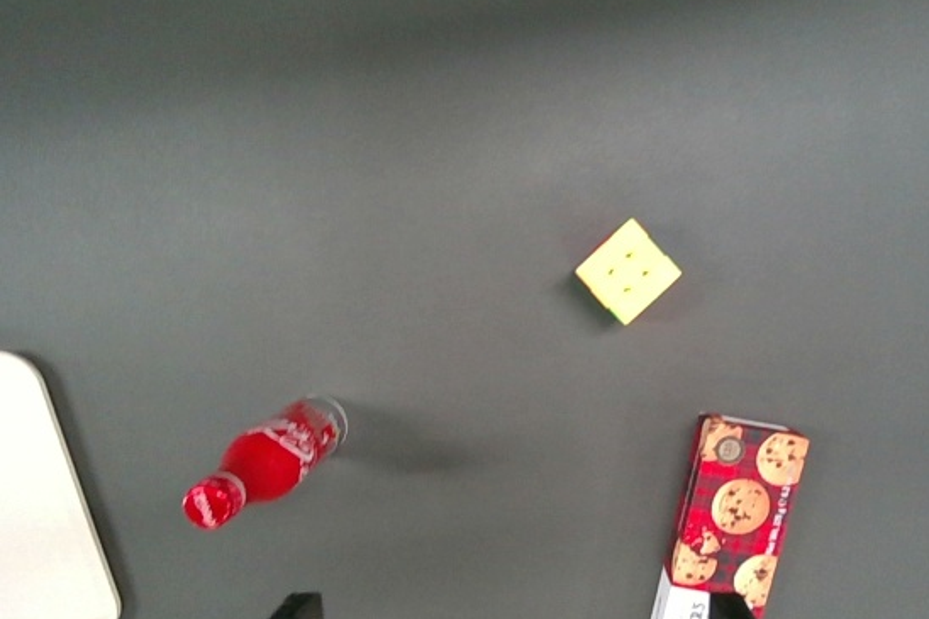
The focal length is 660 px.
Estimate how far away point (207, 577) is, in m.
0.581
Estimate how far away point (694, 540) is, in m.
0.549
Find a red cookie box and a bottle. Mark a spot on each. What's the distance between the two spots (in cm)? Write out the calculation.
Red cookie box: at (748, 463), depth ≈ 53.8 cm
Bottle: at (265, 463), depth ≈ 43.4 cm
Gap across the image ≈ 35.3 cm
Depth gap = 53.8 − 43.4 = 10.4 cm
Straight-line distance = √(gap across the image² + depth gap²) = √(35.3² + 10.4²) = 36.8 cm
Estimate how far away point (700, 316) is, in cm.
55.2
